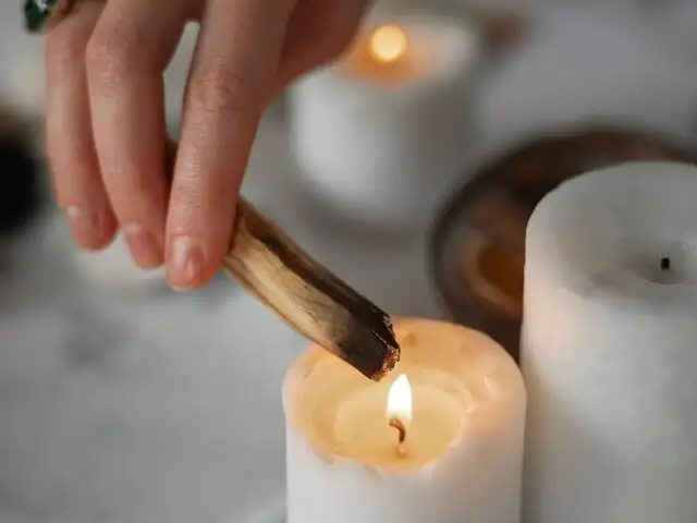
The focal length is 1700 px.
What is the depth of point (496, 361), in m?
0.482
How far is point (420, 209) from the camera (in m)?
0.634
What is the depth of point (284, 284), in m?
0.465
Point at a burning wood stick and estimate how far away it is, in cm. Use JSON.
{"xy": [307, 294], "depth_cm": 46.0}
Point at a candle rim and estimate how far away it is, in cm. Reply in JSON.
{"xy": [400, 324], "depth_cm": 49.7}
